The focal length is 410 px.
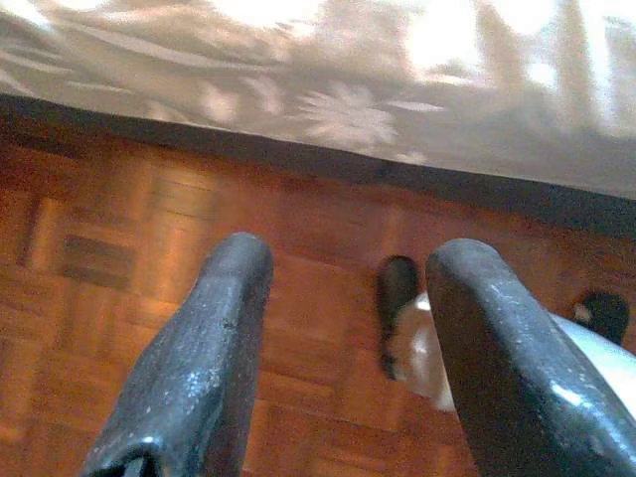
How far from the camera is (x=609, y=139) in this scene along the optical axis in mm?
303

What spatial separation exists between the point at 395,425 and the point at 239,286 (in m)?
0.72

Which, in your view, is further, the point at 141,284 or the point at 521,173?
the point at 141,284

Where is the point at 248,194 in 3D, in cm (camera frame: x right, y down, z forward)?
(-13.0, -7.5, 70.5)

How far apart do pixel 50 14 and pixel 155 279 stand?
0.50 m

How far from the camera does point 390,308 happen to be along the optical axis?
654mm

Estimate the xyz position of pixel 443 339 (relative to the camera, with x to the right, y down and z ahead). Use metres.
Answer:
(0.030, 0.026, 0.100)

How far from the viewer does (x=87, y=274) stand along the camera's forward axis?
712 millimetres

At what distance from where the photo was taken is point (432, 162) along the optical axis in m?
0.40

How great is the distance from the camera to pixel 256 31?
284mm

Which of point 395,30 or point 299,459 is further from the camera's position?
point 299,459

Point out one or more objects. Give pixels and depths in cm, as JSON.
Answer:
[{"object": "parquet floor", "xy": [128, 298], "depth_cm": 71.1}]

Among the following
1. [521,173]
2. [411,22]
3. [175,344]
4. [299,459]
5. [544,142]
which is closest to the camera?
[175,344]

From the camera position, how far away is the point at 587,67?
10.75 inches

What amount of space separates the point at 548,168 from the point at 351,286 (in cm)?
40.4

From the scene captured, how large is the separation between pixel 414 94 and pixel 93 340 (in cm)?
69.7

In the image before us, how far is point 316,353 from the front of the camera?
0.70 metres

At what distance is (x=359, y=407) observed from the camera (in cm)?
69.8
